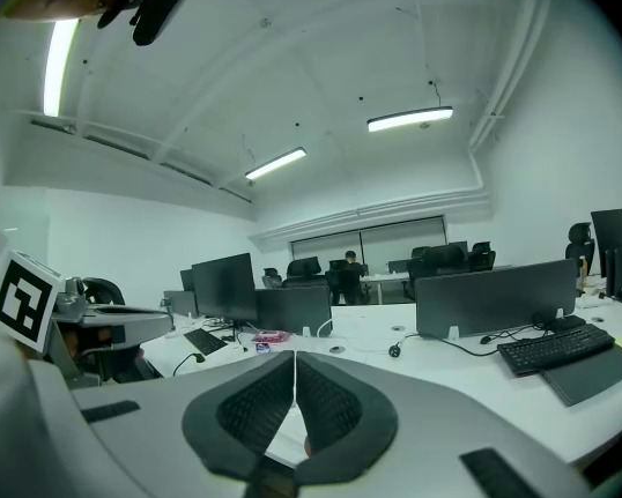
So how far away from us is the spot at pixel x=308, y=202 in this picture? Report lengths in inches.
154.7 inches
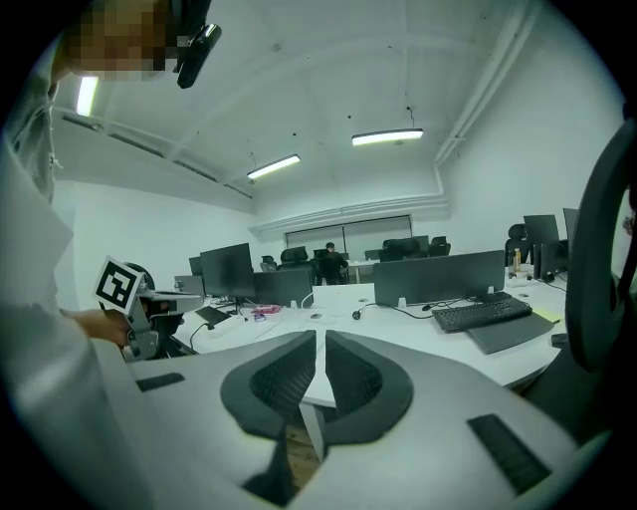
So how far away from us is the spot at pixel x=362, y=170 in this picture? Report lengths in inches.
129.6 inches
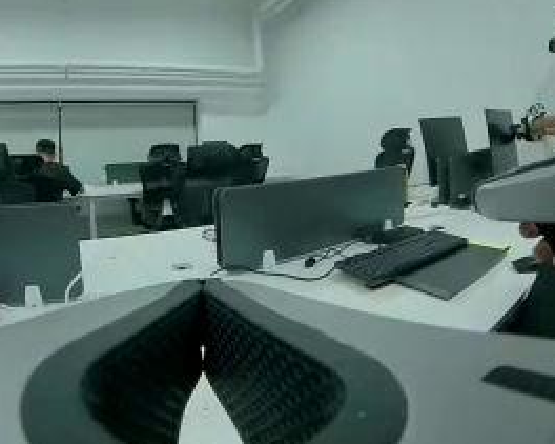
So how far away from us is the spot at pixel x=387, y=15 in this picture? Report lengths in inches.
96.5 inches
